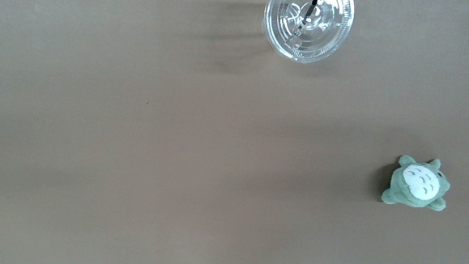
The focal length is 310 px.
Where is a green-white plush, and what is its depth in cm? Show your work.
Position in the image: (419, 185)
Endpoints: (391, 178), (448, 186)
Apparent size = sqrt((448 - 391)^2 + (186 - 178)^2) = 58 px
Physical size ≈ 9.5 cm
Distance = focal length * physical size / apparent size = 310 * 9.5 / 58 = 50.8 cm
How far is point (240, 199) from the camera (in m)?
0.587
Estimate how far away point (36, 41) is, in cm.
48.0
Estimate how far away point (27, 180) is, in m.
0.562
